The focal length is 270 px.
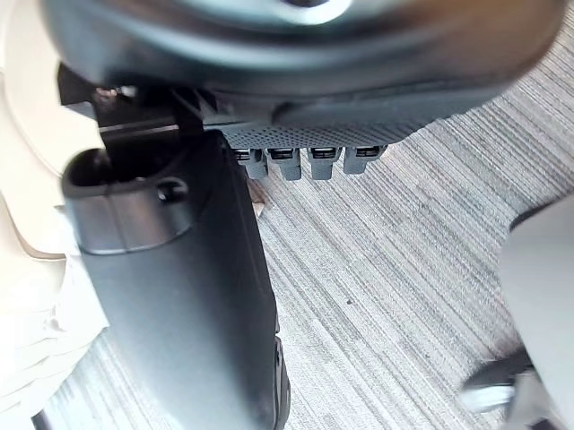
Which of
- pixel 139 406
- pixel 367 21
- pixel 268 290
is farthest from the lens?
pixel 139 406

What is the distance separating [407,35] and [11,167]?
747 mm

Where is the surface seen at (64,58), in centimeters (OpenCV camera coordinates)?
(-4.1, -2.8, 4.7)

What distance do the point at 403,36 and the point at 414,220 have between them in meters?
0.563

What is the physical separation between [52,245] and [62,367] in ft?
2.709

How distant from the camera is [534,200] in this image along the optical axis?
466 millimetres

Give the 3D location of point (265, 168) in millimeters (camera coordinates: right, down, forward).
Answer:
(-13, -24, 130)

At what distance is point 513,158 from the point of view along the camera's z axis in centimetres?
47.6

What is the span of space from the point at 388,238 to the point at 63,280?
2.451 ft

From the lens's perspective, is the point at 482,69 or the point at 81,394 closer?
the point at 482,69

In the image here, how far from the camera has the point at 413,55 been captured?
0.150 feet

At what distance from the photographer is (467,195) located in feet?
1.677

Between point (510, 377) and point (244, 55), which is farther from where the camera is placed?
point (510, 377)

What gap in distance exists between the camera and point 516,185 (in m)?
0.477

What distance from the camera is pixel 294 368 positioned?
2.328ft

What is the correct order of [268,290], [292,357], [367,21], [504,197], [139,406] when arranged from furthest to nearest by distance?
[139,406]
[292,357]
[504,197]
[268,290]
[367,21]

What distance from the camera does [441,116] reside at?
6.1 cm

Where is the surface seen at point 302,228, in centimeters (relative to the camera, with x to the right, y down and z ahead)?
(2.5, 2.5, 66.6)

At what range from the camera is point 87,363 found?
47.25 inches

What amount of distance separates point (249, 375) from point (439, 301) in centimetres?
58.6

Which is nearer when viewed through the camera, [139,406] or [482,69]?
[482,69]

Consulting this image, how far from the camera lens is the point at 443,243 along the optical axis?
1.754ft

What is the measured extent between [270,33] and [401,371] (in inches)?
27.62
